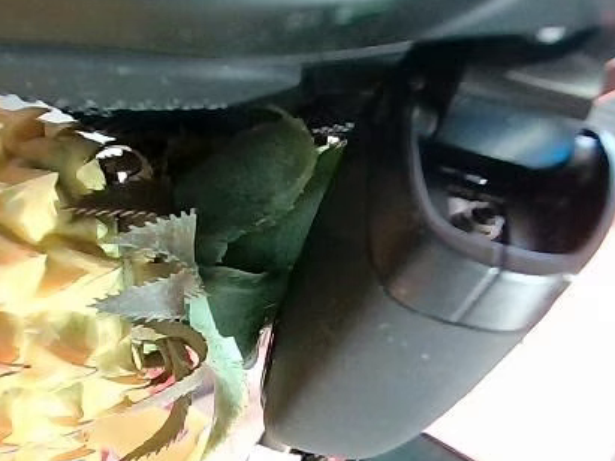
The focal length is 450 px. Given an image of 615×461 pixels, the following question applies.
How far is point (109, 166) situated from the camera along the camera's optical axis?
0.087 m

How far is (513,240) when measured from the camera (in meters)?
0.059

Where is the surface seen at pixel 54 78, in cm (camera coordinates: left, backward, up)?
(3.1, -5.5, 1.9)

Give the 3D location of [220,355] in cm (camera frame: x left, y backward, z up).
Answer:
(1.8, -9.0, -2.6)

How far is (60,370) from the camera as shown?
0.081 meters

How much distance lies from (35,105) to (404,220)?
3.04 inches

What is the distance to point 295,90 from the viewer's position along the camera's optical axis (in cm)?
6.2

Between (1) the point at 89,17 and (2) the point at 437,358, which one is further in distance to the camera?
(2) the point at 437,358

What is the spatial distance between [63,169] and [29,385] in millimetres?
43

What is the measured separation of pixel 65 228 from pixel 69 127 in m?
0.020

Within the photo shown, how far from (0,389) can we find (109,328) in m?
0.025

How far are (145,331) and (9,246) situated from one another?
30mm

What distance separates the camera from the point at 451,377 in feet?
0.234

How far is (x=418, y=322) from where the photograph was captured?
0.061 metres

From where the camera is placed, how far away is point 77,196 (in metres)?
0.082

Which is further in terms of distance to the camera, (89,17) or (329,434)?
(329,434)

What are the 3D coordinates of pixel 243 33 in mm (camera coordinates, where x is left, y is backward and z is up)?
(7, -51, 21)

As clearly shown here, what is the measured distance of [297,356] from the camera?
8.1 centimetres

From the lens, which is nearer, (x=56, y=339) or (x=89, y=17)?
(x=89, y=17)

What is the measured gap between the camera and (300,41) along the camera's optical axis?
0.172ft

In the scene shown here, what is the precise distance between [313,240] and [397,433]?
0.043 meters
